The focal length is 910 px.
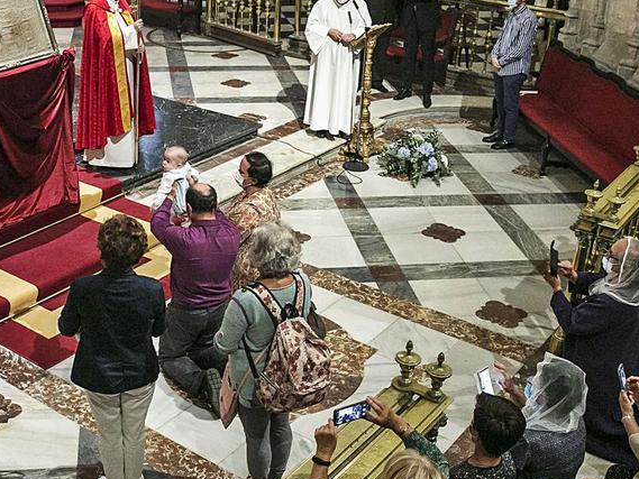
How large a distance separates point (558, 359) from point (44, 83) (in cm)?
402

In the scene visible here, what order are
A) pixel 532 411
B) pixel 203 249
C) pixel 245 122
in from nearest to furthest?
pixel 532 411
pixel 203 249
pixel 245 122

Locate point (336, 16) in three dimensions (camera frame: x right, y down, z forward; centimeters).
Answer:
(15, -211, 863)

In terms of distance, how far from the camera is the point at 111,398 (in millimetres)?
3903

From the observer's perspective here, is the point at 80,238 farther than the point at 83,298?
Yes

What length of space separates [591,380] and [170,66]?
746cm

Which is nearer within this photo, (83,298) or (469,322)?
(83,298)

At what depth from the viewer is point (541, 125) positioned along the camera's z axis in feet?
28.3

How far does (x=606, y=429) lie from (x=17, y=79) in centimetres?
409

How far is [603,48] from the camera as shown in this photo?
9.31 metres

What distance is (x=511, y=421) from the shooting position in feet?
10.1

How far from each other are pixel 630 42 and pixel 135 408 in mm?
6571

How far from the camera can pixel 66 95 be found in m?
6.21

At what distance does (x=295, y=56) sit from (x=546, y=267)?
563 cm

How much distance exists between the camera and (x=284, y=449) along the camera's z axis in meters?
4.26

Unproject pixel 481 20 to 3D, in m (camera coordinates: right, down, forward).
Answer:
(2.40, -3.28, 13.94)

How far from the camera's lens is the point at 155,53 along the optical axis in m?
11.3

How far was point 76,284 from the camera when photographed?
12.3 ft

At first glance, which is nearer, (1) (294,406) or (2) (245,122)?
(1) (294,406)

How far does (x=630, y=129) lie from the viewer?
7.83m

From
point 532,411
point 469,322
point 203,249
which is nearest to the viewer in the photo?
point 532,411

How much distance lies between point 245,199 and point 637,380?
6.91ft

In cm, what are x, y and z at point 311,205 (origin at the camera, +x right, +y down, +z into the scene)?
(-7, -28, 770)
